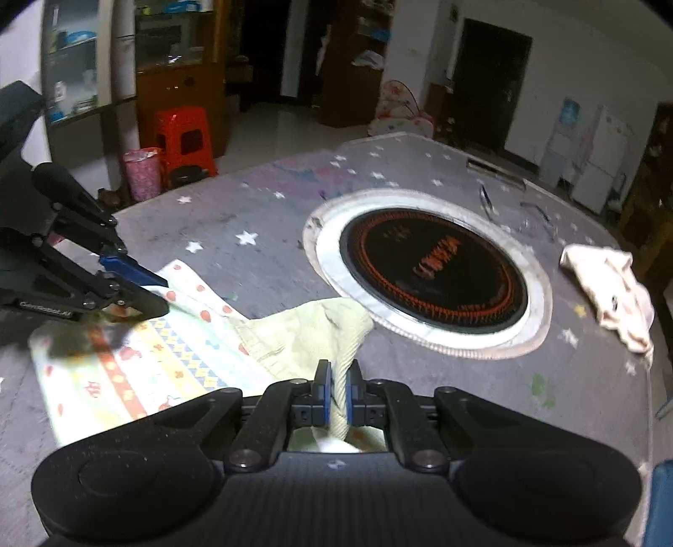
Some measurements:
| the spot at x=546, y=152 depth | 10.7 feet |
| the spot at x=207, y=146 z-depth | 5.8 feet |
| Euclidean the spot at x=178, y=357–the spot at x=207, y=146 | 6.6 feet |
| depth of the spot at x=178, y=357 | 0.6 feet |
| 3D distance between the spot at x=371, y=60 and the spot at x=546, y=152 | 8.7 feet |
| spatial distance the spot at x=521, y=118 to the spot at x=140, y=75 | 14.7 feet |
| nearer to lens (the spot at x=140, y=75 / the spot at x=371, y=60) | the spot at x=140, y=75 |
| viewer distance to the spot at x=566, y=141 | 9.8 feet |
